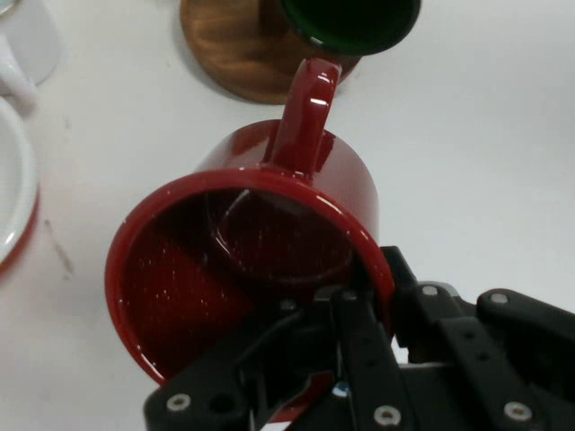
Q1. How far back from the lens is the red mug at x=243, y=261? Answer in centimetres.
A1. The camera is separated from the red mug at x=243, y=261 by 23.9 cm.

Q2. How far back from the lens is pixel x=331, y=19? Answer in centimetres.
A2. The camera is separated from pixel x=331, y=19 by 31.8 cm.

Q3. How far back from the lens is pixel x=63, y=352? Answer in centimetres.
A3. The camera is separated from pixel x=63, y=352 by 31.2 cm.

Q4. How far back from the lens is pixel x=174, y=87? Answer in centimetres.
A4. The camera is separated from pixel x=174, y=87 by 38.4 cm.

